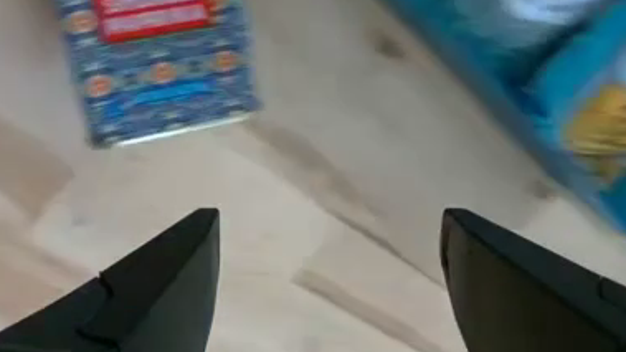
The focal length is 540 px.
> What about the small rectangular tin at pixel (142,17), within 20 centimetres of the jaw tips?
Yes
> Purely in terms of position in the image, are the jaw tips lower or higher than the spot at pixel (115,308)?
Higher
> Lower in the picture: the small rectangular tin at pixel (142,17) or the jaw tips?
The jaw tips
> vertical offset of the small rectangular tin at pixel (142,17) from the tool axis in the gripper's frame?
Up by 3.1 centimetres
